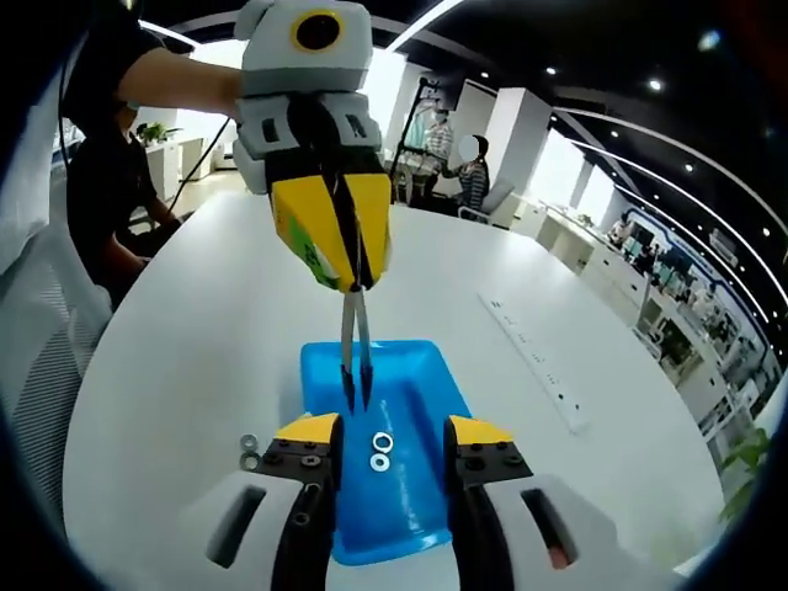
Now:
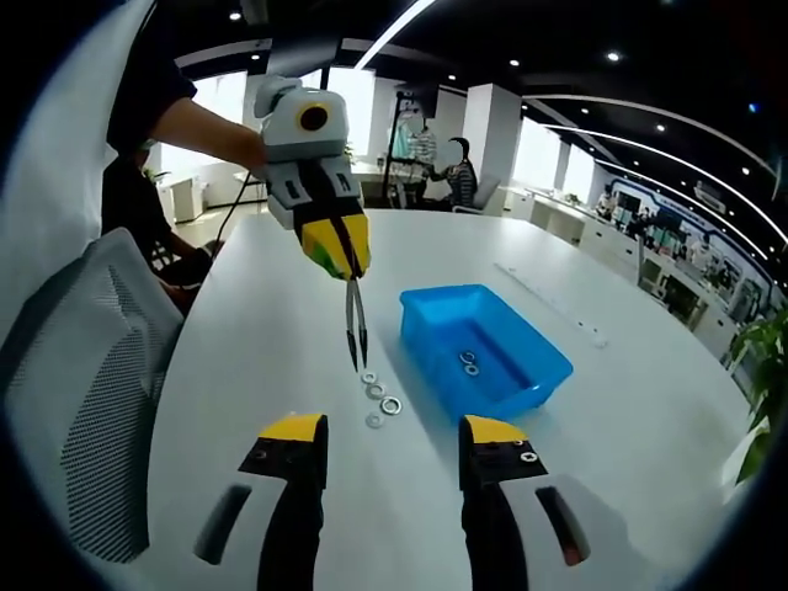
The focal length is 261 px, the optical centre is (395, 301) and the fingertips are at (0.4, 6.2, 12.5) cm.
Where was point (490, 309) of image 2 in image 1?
[431, 374]
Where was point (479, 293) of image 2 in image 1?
[425, 351]
